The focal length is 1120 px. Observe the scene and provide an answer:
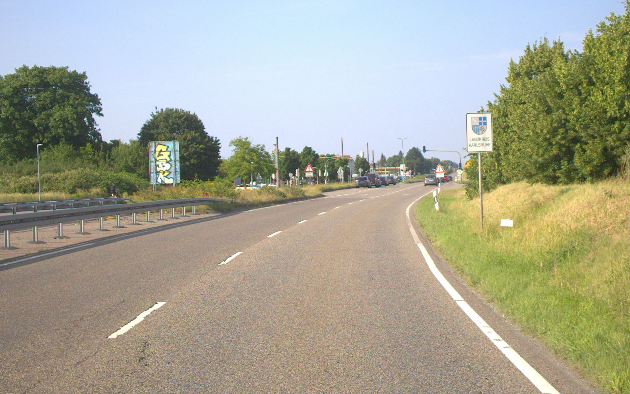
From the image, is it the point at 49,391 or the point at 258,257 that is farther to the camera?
the point at 258,257

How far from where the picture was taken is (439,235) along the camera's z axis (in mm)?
27868

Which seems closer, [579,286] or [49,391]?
[49,391]

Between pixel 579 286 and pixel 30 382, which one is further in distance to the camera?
pixel 579 286

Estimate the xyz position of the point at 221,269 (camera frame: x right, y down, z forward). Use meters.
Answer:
(-1.48, 1.23, 18.20)

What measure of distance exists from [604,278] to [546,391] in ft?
19.0

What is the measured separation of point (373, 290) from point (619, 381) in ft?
23.7

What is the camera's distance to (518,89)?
63.2 m

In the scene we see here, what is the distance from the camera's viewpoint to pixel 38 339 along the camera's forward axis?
34.1 ft

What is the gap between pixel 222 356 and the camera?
9.62 m

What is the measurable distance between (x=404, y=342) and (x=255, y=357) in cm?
169

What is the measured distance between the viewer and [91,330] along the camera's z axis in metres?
11.0

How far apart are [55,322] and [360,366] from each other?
3.98m

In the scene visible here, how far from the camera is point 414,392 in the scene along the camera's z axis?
796 centimetres

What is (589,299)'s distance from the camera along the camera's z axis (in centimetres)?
1254

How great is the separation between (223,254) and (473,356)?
1209cm

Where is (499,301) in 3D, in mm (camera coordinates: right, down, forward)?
(2267, 1305, 13625)

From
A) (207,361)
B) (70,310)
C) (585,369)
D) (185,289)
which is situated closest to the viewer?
(585,369)

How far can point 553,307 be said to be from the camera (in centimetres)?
1169

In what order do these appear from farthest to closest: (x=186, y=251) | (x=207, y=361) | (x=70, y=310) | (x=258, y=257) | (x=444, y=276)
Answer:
(x=186, y=251) > (x=258, y=257) > (x=444, y=276) > (x=70, y=310) > (x=207, y=361)

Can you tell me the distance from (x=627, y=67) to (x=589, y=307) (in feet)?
74.6

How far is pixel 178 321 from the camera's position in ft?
38.2

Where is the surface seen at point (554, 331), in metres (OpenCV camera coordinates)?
(2.22, 1.27, 10.37)
